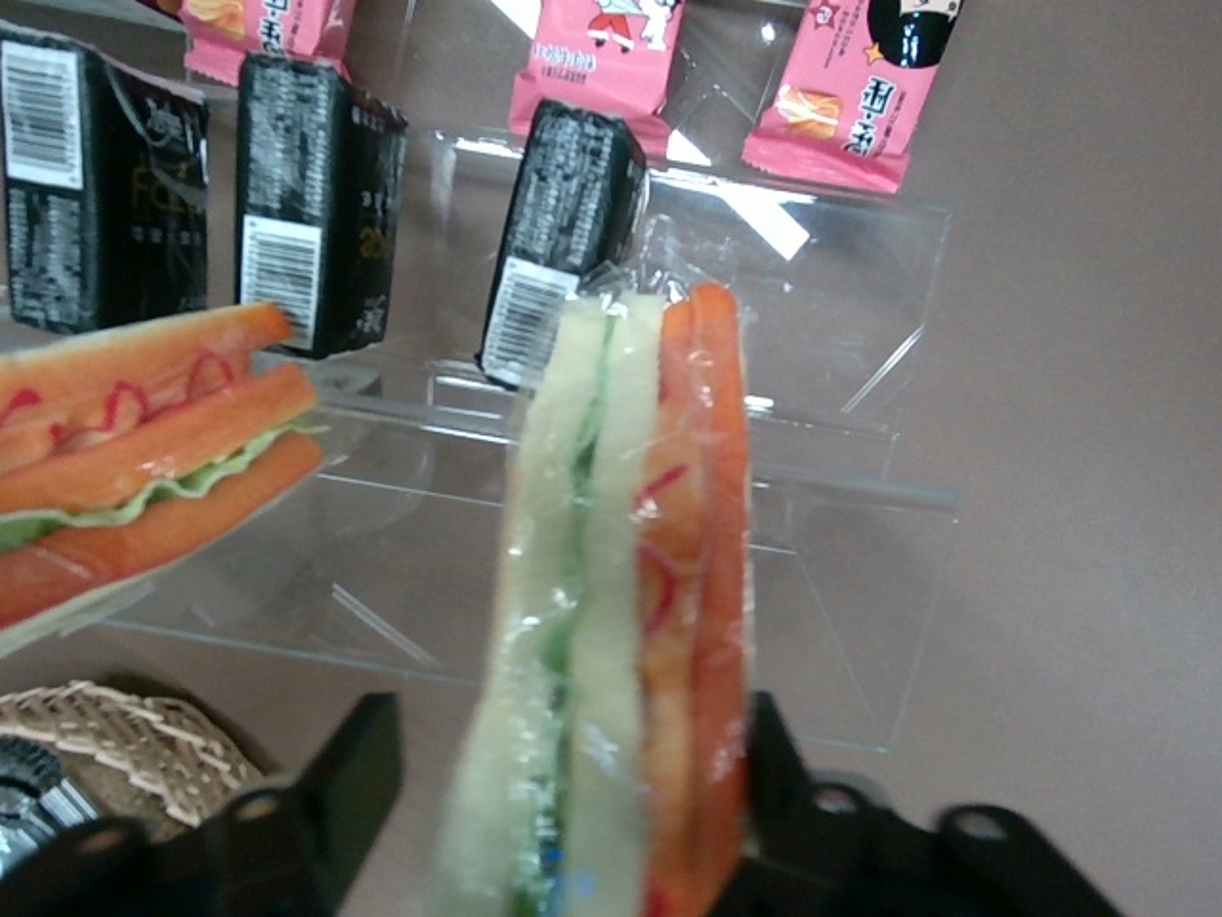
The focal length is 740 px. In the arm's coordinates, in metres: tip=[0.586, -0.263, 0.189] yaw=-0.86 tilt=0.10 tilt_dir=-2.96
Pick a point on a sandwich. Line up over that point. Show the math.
Sandwich: pixel (613, 629)
Going straight down, the gripper lands at: (573, 712)
Error right in the picture ≈ 0.010 m
Error up in the picture ≈ 0.027 m
Picture right, in the arm's axes = (cos(yaw), sin(yaw)) = (cos(-0.86), sin(-0.86)) = (0.652, -0.758)
Picture up, in the arm's axes = (-sin(yaw), cos(yaw)) = (0.758, 0.652)
Move = error right * picture right + error up * picture up = 0.010 * (0.652, -0.758) + 0.027 * (0.758, 0.652) = (0.027, 0.010) m
New position = tip + move = (0.586, -0.263) + (0.027, 0.010) = (0.613, -0.253) m
Length of the move = sqrt(0.027^2 + 0.010^2) = 0.029 m
Lined up already (within 0.02 m)? 0.029 >= 0.02, so no
